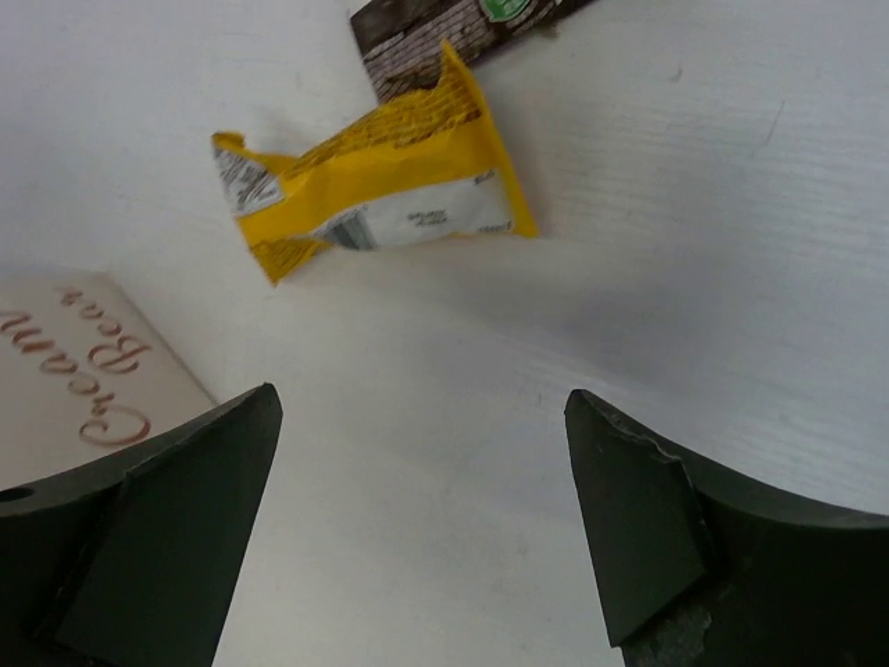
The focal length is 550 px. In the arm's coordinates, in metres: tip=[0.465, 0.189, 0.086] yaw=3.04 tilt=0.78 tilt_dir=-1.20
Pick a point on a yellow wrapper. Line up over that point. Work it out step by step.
Yellow wrapper: at (421, 173)
Where the gripper would land: (502, 352)
Error right in the picture ≈ -0.019 m
Error up in the picture ≈ 0.063 m
Picture right, in the arm's axes = (cos(yaw), sin(yaw)) = (cos(3.04), sin(3.04)) = (-0.995, 0.101)
Picture up, in the arm's axes = (-sin(yaw), cos(yaw)) = (-0.101, -0.995)
Move = error right × picture right + error up × picture up = -0.019 × (-0.995, 0.101) + 0.063 × (-0.101, -0.995) = (0.013, -0.065) m
Goal = tip + move = (0.465, 0.189) + (0.013, -0.065) = (0.478, 0.124) m
Distance to move = √(0.013² + (-0.065)²) = 0.066 m
Lined up to begin with (within 0.02 m)? 0.066 ≥ 0.02, so no
